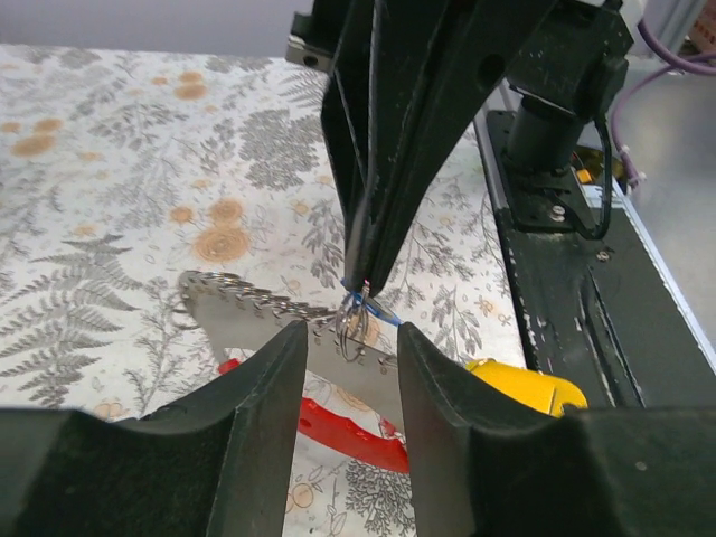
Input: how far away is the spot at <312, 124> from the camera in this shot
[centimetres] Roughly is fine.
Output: 49 centimetres
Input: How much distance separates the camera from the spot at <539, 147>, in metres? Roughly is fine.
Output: 0.40 metres
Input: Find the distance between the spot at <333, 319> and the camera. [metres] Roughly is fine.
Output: 0.17 metres
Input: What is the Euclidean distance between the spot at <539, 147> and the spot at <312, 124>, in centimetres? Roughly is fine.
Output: 24 centimetres
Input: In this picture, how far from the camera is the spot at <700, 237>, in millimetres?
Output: 379 millimetres
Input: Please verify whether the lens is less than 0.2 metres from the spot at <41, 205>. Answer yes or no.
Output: No
